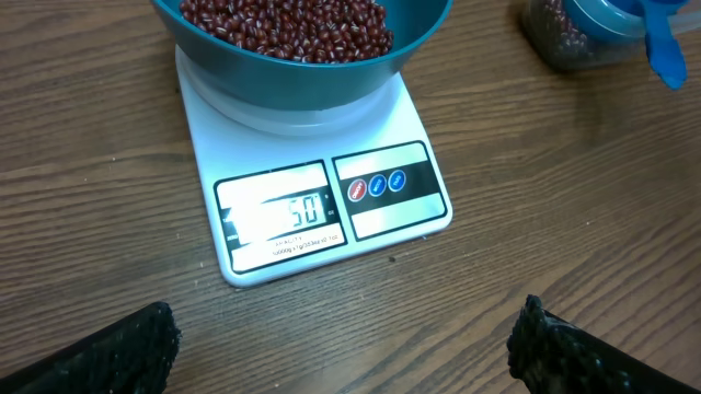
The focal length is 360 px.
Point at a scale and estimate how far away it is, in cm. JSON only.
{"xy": [324, 192], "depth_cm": 22.2}
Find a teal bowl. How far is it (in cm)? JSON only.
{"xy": [278, 83], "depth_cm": 16.4}
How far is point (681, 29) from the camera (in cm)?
29.8
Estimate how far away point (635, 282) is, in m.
0.274
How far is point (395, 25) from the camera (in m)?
0.237
